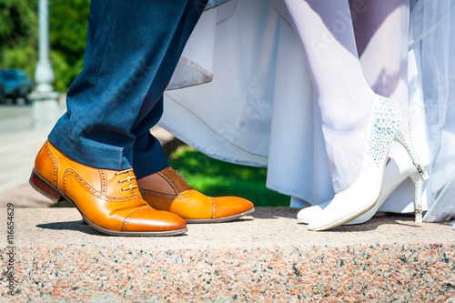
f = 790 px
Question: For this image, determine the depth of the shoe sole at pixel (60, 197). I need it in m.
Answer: Around 1.46 metres.

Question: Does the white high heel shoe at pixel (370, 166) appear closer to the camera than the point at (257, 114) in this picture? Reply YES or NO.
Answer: YES.

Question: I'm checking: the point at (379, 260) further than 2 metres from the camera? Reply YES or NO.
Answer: NO.

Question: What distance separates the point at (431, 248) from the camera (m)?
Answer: Around 1.37 metres.

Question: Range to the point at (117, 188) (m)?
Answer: Around 1.41 metres.

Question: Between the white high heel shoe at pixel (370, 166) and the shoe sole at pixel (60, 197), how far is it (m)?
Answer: Around 0.57 metres.

